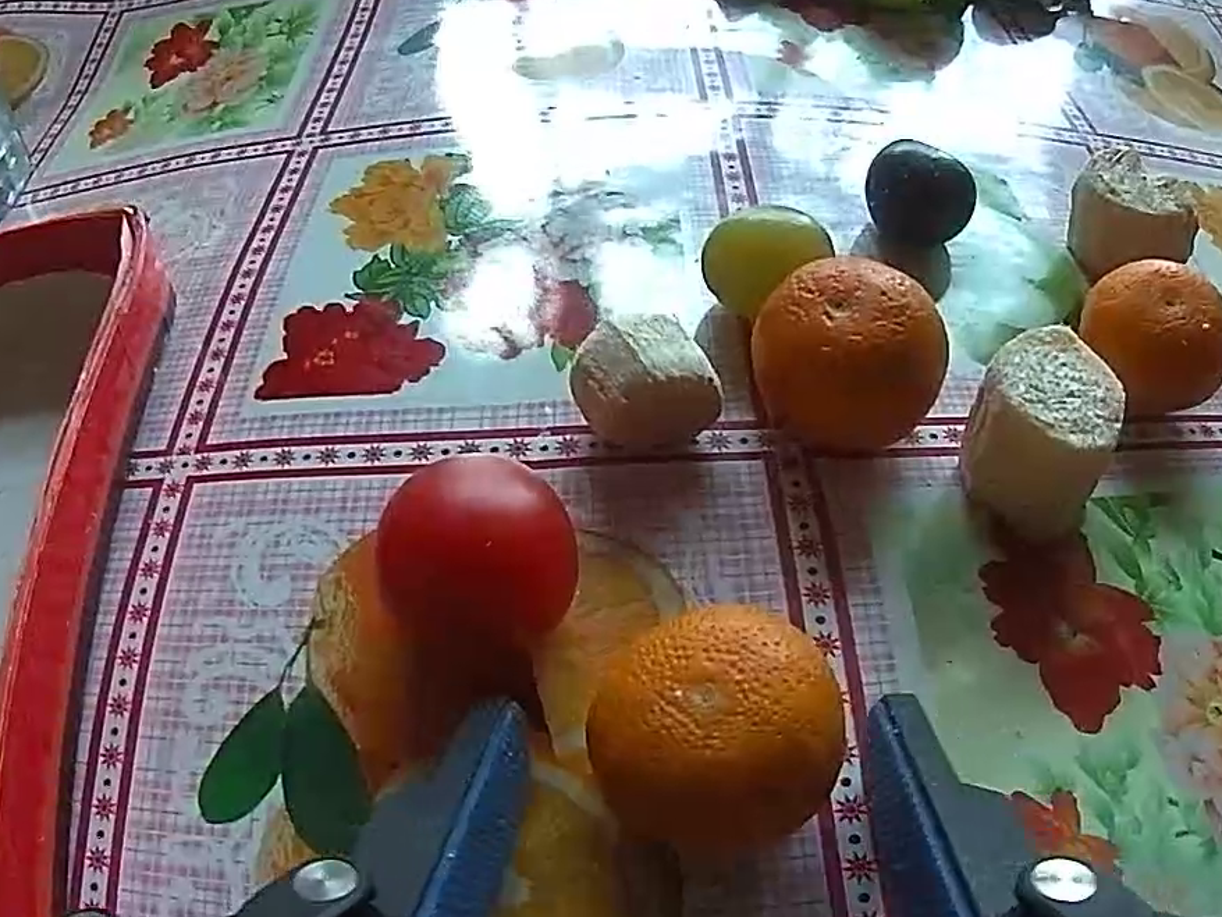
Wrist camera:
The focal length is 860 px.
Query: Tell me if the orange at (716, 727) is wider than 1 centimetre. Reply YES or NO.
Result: YES
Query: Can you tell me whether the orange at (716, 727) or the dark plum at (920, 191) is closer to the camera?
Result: The orange, I think.
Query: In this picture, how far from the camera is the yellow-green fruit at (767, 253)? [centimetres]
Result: Around 16.6 centimetres.
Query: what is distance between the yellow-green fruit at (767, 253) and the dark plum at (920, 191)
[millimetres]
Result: Roughly 51 millimetres in a straight line.
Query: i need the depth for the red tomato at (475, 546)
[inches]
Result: Roughly 4.7 inches from the viewpoint.
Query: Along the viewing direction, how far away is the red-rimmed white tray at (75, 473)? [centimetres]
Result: 12.1 centimetres or so.
